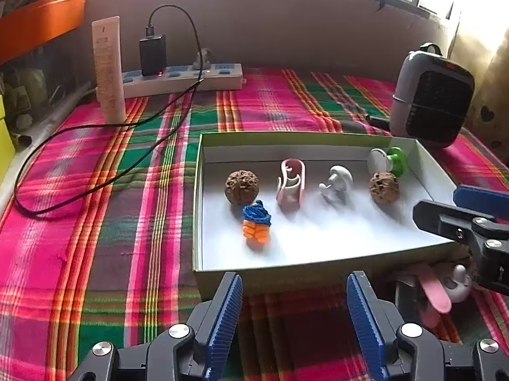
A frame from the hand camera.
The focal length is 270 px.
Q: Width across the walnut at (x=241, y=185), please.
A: ~28 millimetres
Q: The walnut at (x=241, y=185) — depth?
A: ~209 millimetres
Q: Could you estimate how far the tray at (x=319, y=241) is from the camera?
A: ~212 millimetres
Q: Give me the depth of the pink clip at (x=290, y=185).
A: ~236 millimetres
